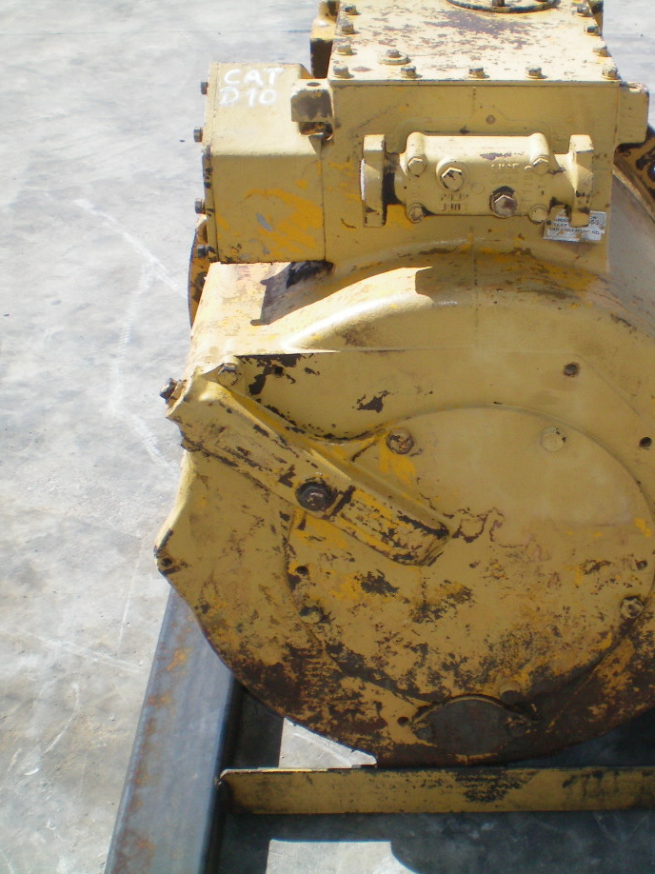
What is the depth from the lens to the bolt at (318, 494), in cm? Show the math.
Edges: (295, 496), (336, 496)
Physical span across the view ≈ 4.9 cm
Span in the image = 336 - 295 = 41 px
Focal length ≈ 1340 px
Depth = focal length * physical span / span in the image = 1340 * 4.9 / 41 = 160.1 cm
